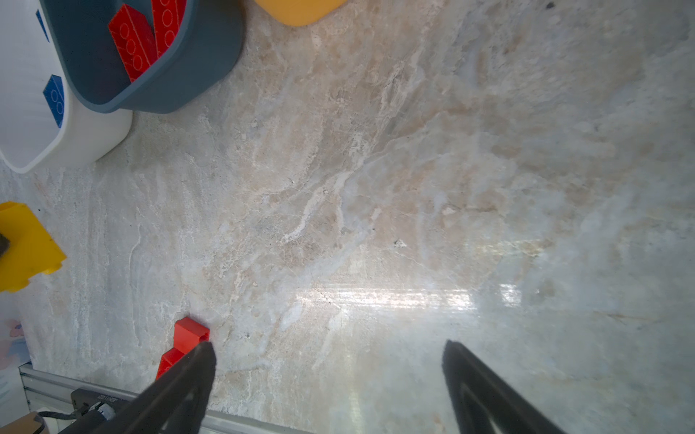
Does the TCP fall short of the white tub near x=80, y=139 after 40 cm along its heading? (yes/no)
=> no
I need to point straight at the white tub near x=80, y=139. How much left/right, how much up/down (centimeters)?
=> left: 25.1 cm, up: 4.3 cm
can u tell if the square blue brick near x=54, y=88 is left or right of gripper
=> left
